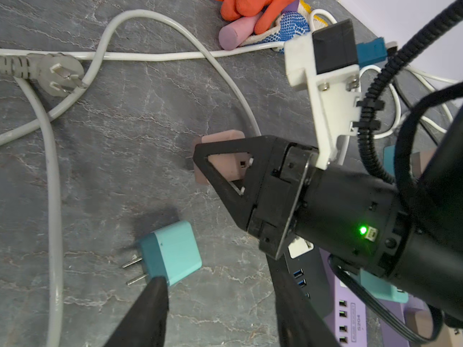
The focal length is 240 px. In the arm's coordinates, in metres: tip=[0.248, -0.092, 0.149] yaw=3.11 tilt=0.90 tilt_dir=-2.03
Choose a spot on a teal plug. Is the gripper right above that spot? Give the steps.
Teal plug: pixel (171, 254)
Where the gripper would land: (140, 263)
Error right in the image ≈ 0.018 m
Error up in the image ≈ 0.009 m
Image right, in the arm's axes = (cos(yaw), sin(yaw)) = (cos(3.11), sin(3.11)) = (-1.000, 0.032)
Image up, in the arm's axes = (-sin(yaw), cos(yaw)) = (-0.032, -1.000)
Move = error right × image right + error up × image up = 0.018 × (-1.000, 0.032) + 0.009 × (-0.032, -1.000) = (-0.018, -0.008) m
New position = tip + move = (0.248, -0.092) + (-0.018, -0.008) = (0.230, -0.100) m
Length of the move = √((-0.018)² + (-0.008)²) = 0.01970 m
Lined up (within 0.02 m)? 0.01970 < 0.02, so yes
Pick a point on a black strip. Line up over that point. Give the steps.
Black strip: pixel (304, 276)
Where the gripper would land: (140, 263)
Error right in the image ≈ 0.159 m
Error up in the image ≈ -0.014 m
Image right, in the arm's axes = (cos(yaw), sin(yaw)) = (cos(3.11), sin(3.11)) = (-1.000, 0.032)
Image up, in the arm's axes = (-sin(yaw), cos(yaw)) = (-0.032, -1.000)
Move = error right × image right + error up × image up = 0.159 × (-1.000, 0.032) + (-0.014) × (-0.032, -1.000) = (-0.159, 0.019) m
New position = tip + move = (0.248, -0.092) + (-0.159, 0.019) = (0.089, -0.073) m
Length of the move = √((-0.159)² + 0.019²) = 0.160 m
Lined up to begin with (within 0.02 m)? 0.160 ≥ 0.02, so no
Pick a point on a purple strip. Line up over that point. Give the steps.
Purple strip: pixel (349, 317)
Where the gripper would land: (140, 263)
Error right in the image ≈ 0.218 m
Error up in the image ≈ -0.055 m
Image right, in the arm's axes = (cos(yaw), sin(yaw)) = (cos(3.11), sin(3.11)) = (-1.000, 0.032)
Image up, in the arm's axes = (-sin(yaw), cos(yaw)) = (-0.032, -1.000)
Move = error right × image right + error up × image up = 0.218 × (-1.000, 0.032) + (-0.055) × (-0.032, -1.000) = (-0.216, 0.062) m
New position = tip + move = (0.248, -0.092) + (-0.216, 0.062) = (0.032, -0.030) m
Length of the move = √((-0.216)² + 0.062²) = 0.225 m
Lined up to begin with (within 0.02 m)? 0.225 ≥ 0.02, so no
